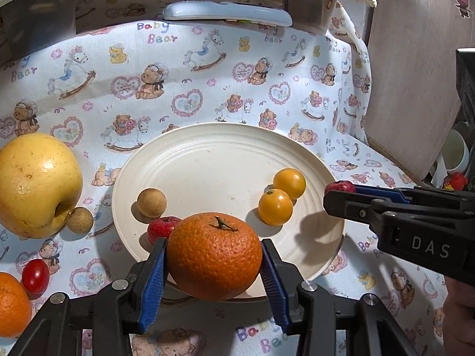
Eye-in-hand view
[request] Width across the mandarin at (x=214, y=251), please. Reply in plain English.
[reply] The mandarin at (x=214, y=251) is roughly 1.8 inches across.
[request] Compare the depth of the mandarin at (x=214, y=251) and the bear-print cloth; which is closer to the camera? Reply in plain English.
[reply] Comparing the mandarin at (x=214, y=251) with the bear-print cloth, the nearer to the camera is the mandarin.
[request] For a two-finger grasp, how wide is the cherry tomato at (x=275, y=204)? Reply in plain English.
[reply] Width-wise, the cherry tomato at (x=275, y=204) comes in at 1.1 inches.
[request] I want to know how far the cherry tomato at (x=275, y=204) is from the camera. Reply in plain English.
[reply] The distance between the lens and the cherry tomato at (x=275, y=204) is 6.2 inches.
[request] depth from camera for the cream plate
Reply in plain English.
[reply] The cream plate sits 8.6 inches from the camera.
